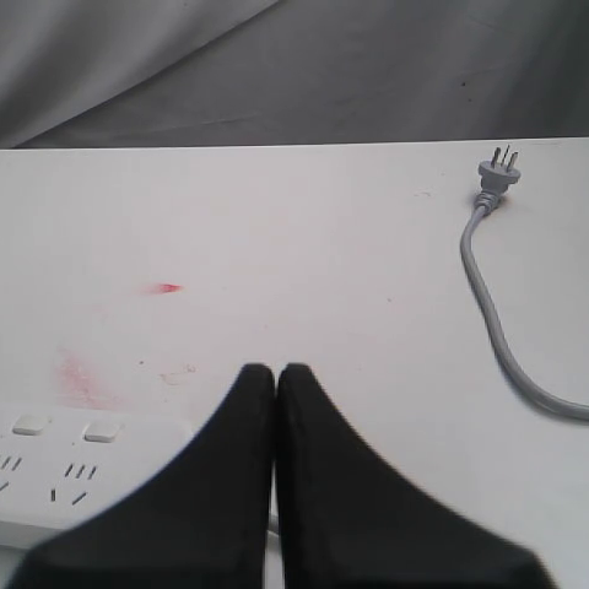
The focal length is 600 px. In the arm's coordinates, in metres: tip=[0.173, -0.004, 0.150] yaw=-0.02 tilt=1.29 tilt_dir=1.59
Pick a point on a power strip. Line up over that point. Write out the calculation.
Power strip: pixel (7, 475)
Spot straight below the gripper: below the image
Gap right in the image ≈ -0.148 m
Gap up in the image ≈ 0.107 m
Image right, in the arm's axes = (cos(yaw), sin(yaw)) = (cos(-0.02), sin(-0.02)) = (1.000, -0.020)
Image up, in the arm's axes = (-sin(yaw), cos(yaw)) = (0.020, 1.000)
Move = gap right · image right + gap up · image up = -0.148 · (1.000, -0.020) + 0.107 · (0.020, 1.000) = (-0.146, 0.110) m
Target = tip + move = (0.173, -0.004) + (-0.146, 0.110) = (0.027, 0.106) m
Distance to move = √((-0.146)² + 0.110²) = 0.183 m
Lined up to begin with (within 0.02 m)? 0.183 ≥ 0.02, so no
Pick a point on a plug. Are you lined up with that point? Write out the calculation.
Plug: pixel (498, 174)
Spot straight below the gripper: below the image
Gap right in the image ≈ 0.176 m
Gap up in the image ≈ 0.378 m
Image right, in the arm's axes = (cos(yaw), sin(yaw)) = (cos(-0.02), sin(-0.02)) = (1.000, -0.020)
Image up, in the arm's axes = (-sin(yaw), cos(yaw)) = (0.020, 1.000)
Move = gap right · image right + gap up · image up = 0.176 · (1.000, -0.020) + 0.378 · (0.020, 1.000) = (0.184, 0.374) m
Target = tip + move = (0.173, -0.004) + (0.184, 0.374) = (0.357, 0.370) m
Distance to move = √(0.184² + 0.374²) = 0.417 m
Lined up (within 0.02 m)? 0.417 ≥ 0.02, so no
